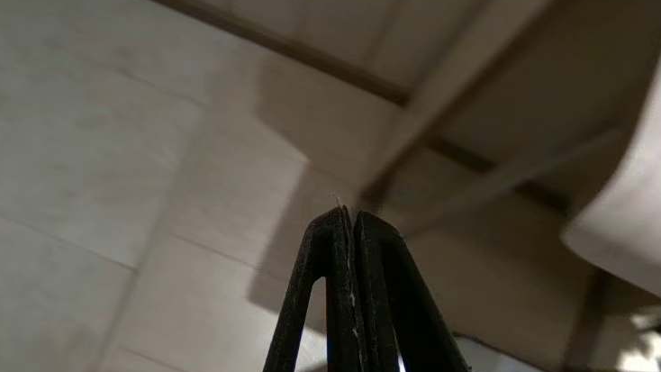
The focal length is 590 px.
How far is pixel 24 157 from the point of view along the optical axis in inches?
40.83

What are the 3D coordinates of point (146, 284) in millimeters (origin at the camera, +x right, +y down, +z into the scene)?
(-328, 175, 1011)

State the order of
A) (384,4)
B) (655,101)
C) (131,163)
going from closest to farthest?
1. (655,101)
2. (384,4)
3. (131,163)

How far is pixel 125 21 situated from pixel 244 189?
39.7 centimetres

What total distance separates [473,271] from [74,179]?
2.420ft

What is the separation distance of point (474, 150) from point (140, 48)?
650 mm

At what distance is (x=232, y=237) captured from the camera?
1.055m

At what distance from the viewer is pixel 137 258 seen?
1021 mm

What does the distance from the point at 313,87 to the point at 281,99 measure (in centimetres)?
6.7

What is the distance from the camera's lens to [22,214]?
1012 millimetres

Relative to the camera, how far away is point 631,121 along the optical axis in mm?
251

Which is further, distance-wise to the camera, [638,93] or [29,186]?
[29,186]

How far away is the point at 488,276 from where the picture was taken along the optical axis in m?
1.055

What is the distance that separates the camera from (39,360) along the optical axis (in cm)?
95.5

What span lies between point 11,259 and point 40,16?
0.460 meters

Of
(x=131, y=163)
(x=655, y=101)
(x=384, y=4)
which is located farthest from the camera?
(x=131, y=163)

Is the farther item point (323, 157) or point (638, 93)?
point (323, 157)

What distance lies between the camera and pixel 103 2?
112.9 cm

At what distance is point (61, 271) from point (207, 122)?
37.7 centimetres

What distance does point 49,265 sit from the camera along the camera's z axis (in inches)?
39.21

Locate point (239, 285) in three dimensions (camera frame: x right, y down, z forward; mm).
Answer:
(-166, 179, 1033)

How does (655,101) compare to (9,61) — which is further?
(9,61)

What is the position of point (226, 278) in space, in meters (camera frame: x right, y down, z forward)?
(-0.188, 0.167, 1.033)
